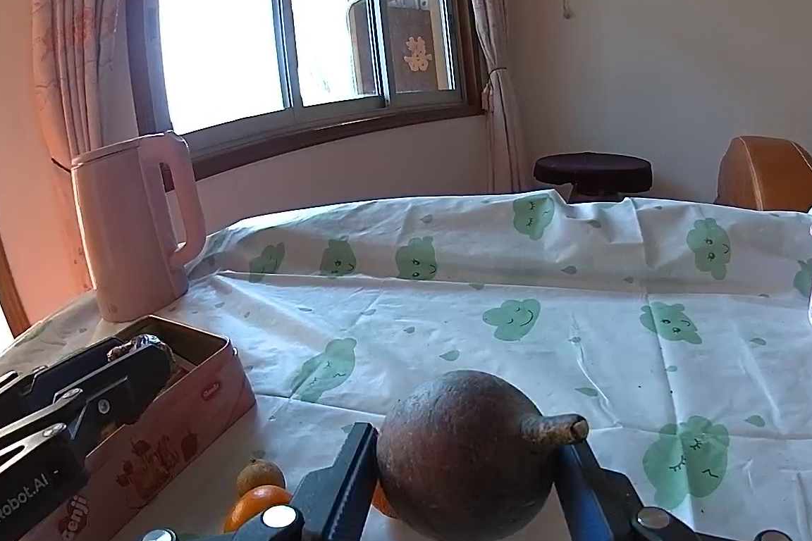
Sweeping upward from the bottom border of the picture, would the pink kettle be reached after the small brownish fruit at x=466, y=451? Yes.
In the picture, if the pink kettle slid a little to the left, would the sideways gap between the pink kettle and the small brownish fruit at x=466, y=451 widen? Yes.
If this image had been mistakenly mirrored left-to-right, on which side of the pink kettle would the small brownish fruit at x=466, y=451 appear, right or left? Left.
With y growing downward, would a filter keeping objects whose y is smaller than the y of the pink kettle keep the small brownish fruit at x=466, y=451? No.
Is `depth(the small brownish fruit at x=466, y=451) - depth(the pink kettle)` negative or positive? Negative.
